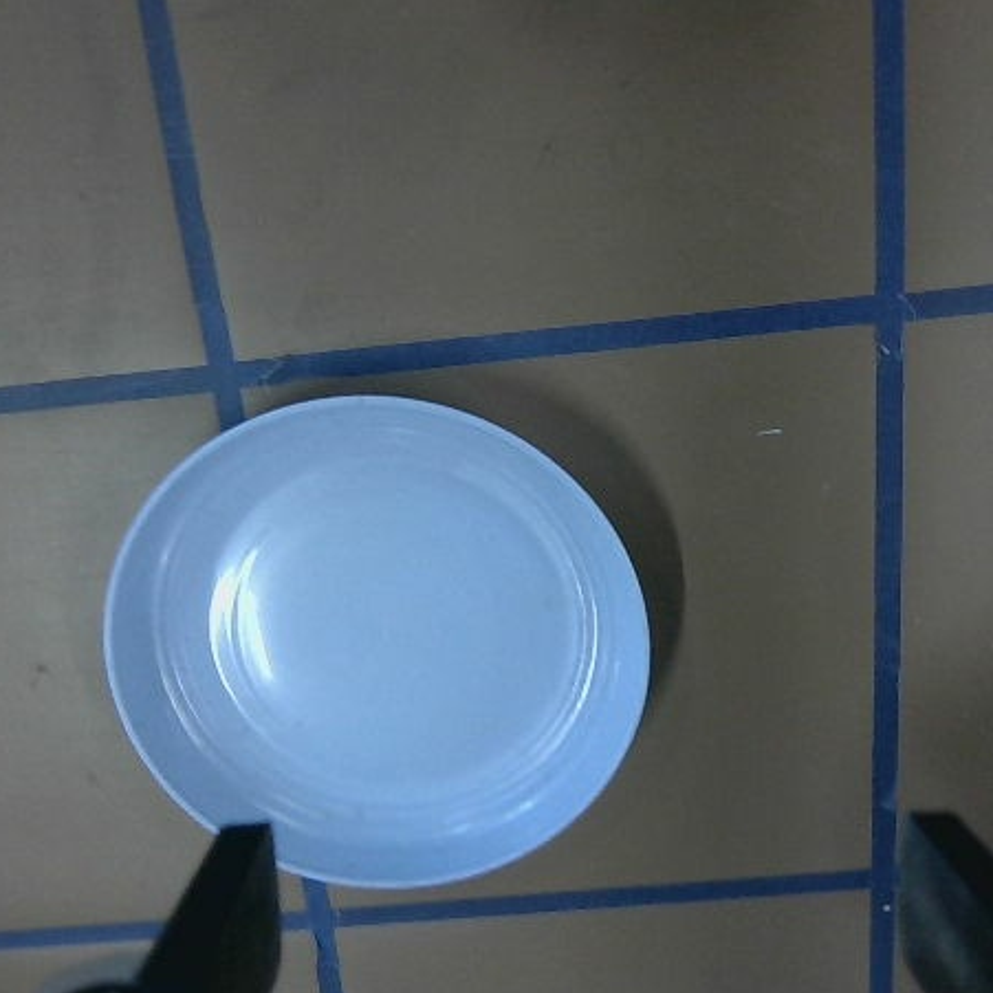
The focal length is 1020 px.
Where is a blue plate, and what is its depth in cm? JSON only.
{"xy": [377, 635], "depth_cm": 39.6}
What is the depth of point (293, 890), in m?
0.436
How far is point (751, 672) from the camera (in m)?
0.401
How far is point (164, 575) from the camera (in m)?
0.385
